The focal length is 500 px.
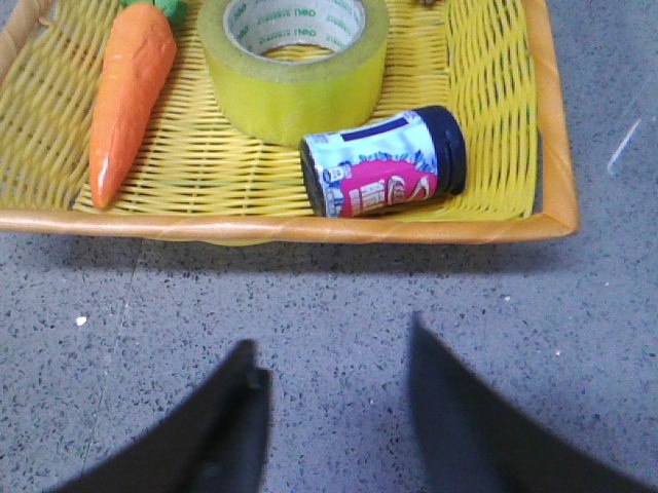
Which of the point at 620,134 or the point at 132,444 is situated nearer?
the point at 132,444

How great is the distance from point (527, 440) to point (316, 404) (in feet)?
0.588

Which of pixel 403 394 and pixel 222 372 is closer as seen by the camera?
pixel 222 372

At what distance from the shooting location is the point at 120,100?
0.292 m

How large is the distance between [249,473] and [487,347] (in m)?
0.183

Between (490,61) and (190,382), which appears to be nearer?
(190,382)

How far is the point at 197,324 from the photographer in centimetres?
26.1

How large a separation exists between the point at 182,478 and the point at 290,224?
0.152m

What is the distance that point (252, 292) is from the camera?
269 mm

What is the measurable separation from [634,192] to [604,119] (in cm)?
5.6

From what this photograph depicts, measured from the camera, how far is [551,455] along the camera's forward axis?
0.068m

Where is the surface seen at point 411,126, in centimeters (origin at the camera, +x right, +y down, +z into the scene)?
(4.3, -5.4, 25.2)

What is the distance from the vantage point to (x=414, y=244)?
0.281 m

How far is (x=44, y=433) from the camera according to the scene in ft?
0.775

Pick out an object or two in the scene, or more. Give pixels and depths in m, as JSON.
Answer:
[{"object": "orange toy carrot", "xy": [129, 99], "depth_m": 0.295}, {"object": "tape", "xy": [294, 67], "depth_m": 0.272}, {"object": "yellow basket", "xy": [550, 154], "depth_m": 0.234}, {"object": "counter", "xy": [329, 298], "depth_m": 0.267}, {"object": "small canister", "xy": [381, 162], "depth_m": 0.247}]

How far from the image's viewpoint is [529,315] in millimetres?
260

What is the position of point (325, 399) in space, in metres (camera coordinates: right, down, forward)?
(0.000, 0.078, 0.241)

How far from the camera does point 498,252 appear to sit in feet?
0.913
